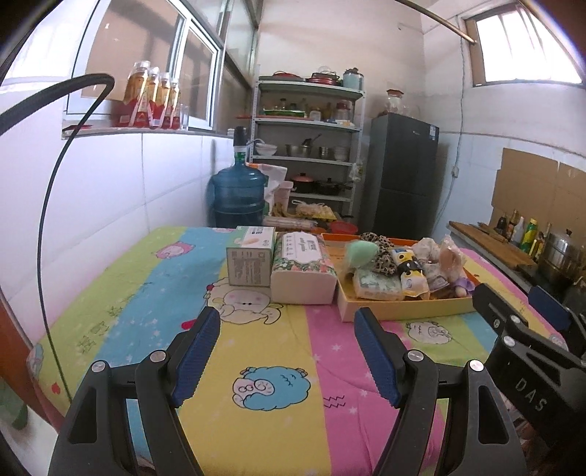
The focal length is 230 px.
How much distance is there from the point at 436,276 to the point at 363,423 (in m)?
0.262

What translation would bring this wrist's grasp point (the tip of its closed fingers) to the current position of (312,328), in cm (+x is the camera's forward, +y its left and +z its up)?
(13.8, -3.0, -6.2)

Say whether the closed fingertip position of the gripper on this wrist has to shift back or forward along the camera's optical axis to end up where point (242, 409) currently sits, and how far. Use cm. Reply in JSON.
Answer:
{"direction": "forward", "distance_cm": 3.3}

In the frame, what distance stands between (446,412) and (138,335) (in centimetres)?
36.3

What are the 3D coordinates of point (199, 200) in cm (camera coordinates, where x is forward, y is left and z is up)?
(91.4, 38.7, 21.7)

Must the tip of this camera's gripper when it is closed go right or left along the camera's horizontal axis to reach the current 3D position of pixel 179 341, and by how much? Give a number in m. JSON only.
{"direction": "left", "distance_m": 0.046}

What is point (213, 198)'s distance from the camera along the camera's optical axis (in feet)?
3.577

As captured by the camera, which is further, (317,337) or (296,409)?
(317,337)

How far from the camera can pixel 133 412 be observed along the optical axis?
0.131m

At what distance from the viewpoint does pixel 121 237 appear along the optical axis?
41.3cm

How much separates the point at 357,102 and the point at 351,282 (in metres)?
2.216

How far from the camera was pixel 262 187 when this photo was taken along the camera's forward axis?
1.095 m

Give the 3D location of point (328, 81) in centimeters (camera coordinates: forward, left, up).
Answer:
(166.2, -36.9, 158.2)

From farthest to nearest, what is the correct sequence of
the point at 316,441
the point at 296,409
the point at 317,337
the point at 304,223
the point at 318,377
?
the point at 304,223 > the point at 317,337 > the point at 318,377 > the point at 296,409 > the point at 316,441

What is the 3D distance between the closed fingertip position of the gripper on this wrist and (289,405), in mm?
115

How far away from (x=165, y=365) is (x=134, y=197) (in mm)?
542

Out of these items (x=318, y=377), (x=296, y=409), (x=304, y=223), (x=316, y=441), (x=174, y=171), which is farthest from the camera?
(x=304, y=223)

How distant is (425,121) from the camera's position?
195.2 centimetres

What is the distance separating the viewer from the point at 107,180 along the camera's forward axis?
1.113 ft

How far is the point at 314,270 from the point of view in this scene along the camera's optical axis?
11.28 inches

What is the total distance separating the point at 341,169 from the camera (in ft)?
7.420

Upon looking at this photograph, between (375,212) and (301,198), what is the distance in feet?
2.405

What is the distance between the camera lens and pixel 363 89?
1.611 m

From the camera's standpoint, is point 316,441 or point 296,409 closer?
point 316,441

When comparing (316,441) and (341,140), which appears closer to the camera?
(316,441)

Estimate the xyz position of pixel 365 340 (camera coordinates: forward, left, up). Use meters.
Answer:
(0.096, -0.036, -0.042)

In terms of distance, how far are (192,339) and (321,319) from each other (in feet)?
0.731
